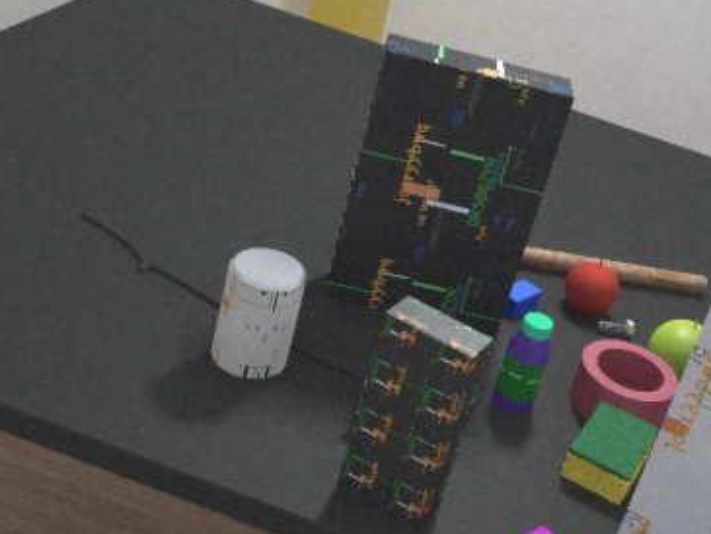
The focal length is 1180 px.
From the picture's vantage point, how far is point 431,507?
1.049m

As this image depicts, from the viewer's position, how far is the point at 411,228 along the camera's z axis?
1282 mm

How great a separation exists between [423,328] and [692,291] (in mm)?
668

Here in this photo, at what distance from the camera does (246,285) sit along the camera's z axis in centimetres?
112.5

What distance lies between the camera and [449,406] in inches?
38.55

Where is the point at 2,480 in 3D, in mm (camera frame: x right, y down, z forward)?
(-580, 351, 2089)

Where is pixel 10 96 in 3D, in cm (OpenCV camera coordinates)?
(-44.5, -22.4, 158.7)

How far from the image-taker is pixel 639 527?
1.042 metres

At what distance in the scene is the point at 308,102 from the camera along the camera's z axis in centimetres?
178.8

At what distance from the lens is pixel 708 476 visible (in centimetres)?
98.8

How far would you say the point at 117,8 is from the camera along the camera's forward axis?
1938 millimetres

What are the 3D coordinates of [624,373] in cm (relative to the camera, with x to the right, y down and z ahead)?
(29.8, 11.9, 129.5)

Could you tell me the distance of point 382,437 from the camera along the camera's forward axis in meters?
1.028
